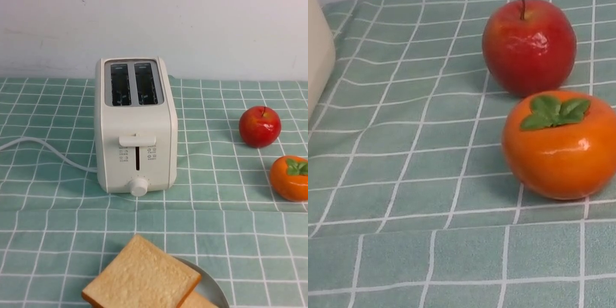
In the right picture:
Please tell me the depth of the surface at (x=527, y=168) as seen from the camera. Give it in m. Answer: 0.455 m
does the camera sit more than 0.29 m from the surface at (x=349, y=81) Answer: yes
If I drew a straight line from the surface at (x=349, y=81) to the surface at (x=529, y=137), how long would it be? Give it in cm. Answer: 30.3 cm
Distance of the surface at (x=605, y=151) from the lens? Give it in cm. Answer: 44.5 cm
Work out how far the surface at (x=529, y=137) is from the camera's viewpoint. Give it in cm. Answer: 45.3 cm
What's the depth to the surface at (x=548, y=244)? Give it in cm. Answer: 43.2 cm
